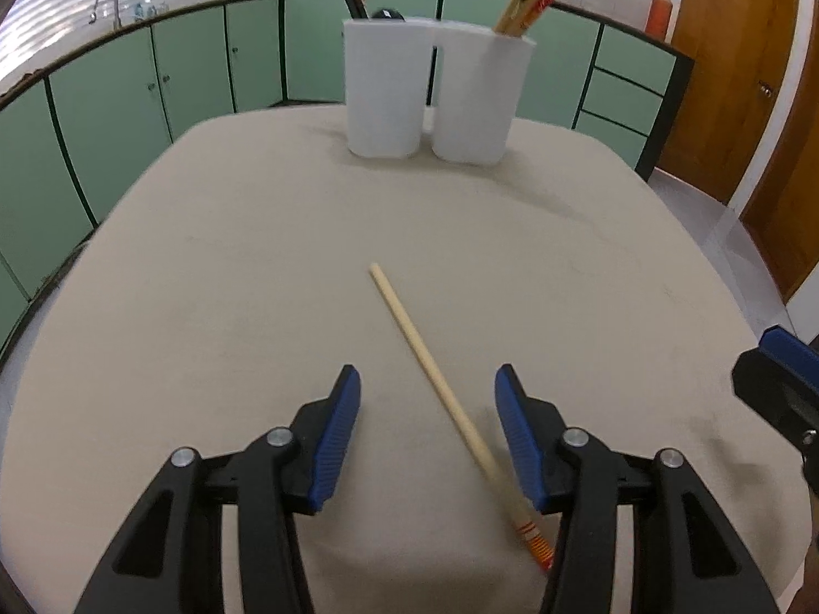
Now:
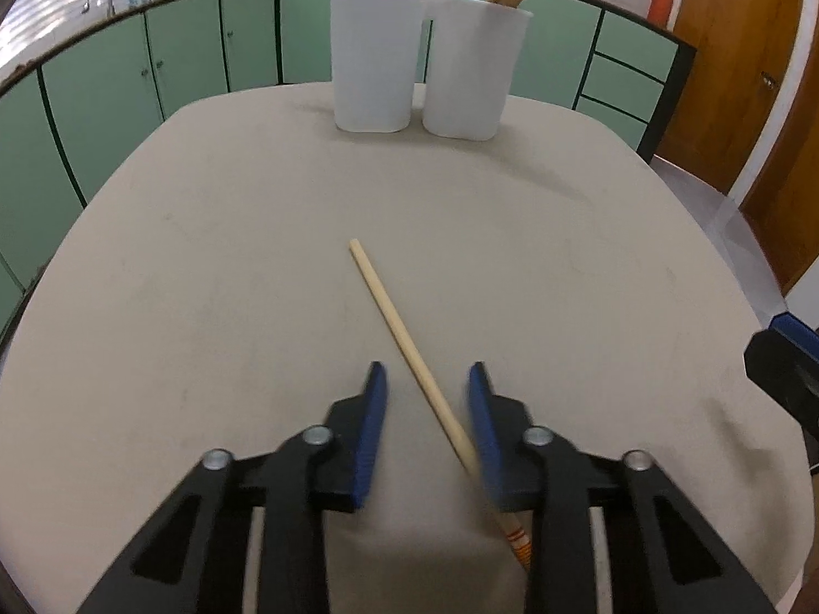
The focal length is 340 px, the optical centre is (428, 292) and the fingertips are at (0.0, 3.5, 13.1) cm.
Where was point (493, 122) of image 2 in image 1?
[499, 148]
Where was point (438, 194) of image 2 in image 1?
[449, 218]
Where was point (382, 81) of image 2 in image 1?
[394, 108]
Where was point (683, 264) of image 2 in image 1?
[680, 281]
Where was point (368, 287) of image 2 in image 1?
[389, 307]
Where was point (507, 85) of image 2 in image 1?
[513, 111]
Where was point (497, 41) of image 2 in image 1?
[504, 68]
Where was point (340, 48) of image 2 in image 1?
[354, 76]
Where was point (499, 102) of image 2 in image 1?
[505, 127]
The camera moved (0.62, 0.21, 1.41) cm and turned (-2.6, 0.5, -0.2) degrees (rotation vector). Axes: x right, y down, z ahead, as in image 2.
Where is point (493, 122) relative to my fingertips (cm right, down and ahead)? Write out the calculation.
In image 1: (499, 148)
Lens distortion: too large to triangulate
Estimated depth ≈ 25.1 cm
Right of the camera ≈ 5.3 cm
Down from the camera ≈ -13.9 cm
From the fingertips = (right, down, depth) − fingertips = (5.3, -13.9, 25.1) − (0.0, 3.5, 13.1) = (5.3, -17.4, 12.0) cm
If I closed now, would that point be between the fingertips? no
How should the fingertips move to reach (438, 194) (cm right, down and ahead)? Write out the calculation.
In image 1: (449, 218)
Lens distortion: small
Corrected for the turn = (449, 218) rotated by (2.6, -0.5, 0.2) degrees = (447, 202)
Disparity in x = 447 − 438 = 9 px, too small to triangulate
Estimated depth ≈ 20.2 cm
Right of the camera ≈ 0.6 cm
Down from the camera ≈ -6.0 cm
From the fingertips = (right, down, depth) − fingertips = (0.6, -6.0, 20.2) − (0.0, 3.5, 13.1) = (0.6, -9.5, 7.1) cm
If I closed now, would that point be between the fingertips? no
